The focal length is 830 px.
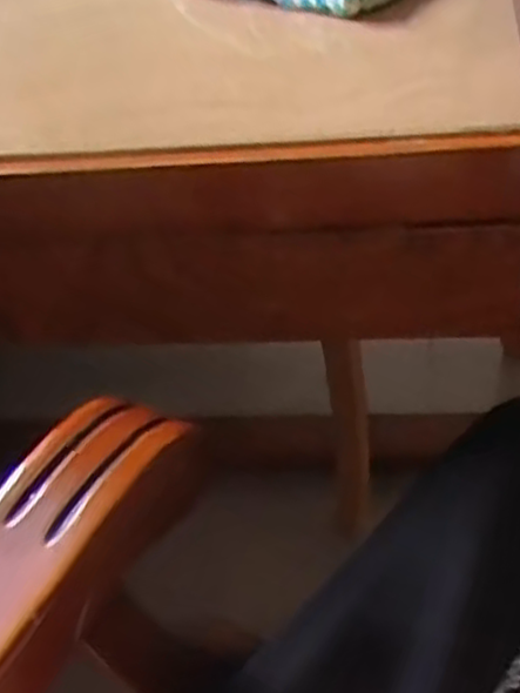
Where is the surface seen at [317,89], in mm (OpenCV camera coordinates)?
(32, -142, 456)

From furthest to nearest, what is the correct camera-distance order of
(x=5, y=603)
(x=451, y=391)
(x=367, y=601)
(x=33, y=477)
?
(x=451, y=391)
(x=367, y=601)
(x=33, y=477)
(x=5, y=603)

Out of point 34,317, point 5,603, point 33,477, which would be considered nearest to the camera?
point 5,603

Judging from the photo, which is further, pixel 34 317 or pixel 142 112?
pixel 34 317

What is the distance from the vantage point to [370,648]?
1.449 ft

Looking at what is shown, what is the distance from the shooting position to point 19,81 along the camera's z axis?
53.0cm

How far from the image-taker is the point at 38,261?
0.488 meters

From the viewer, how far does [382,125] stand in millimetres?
415

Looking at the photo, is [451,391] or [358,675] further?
[451,391]

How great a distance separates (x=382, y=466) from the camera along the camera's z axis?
39.07 inches

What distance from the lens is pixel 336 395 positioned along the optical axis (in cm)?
93.8

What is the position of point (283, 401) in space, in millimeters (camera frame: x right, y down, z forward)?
(36, 80, 1216)

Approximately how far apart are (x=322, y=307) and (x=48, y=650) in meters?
0.239

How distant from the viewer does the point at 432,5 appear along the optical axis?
50.4cm

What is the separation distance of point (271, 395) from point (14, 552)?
2.869 feet

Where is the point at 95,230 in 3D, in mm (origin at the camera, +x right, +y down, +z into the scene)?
(-88, -63, 460)

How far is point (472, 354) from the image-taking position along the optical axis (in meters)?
1.202

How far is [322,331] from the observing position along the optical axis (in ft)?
1.643

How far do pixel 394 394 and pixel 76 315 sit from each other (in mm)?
722

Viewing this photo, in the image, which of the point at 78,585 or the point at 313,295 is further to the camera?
the point at 313,295

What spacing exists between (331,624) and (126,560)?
5.49 inches

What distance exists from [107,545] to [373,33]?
13.12 inches
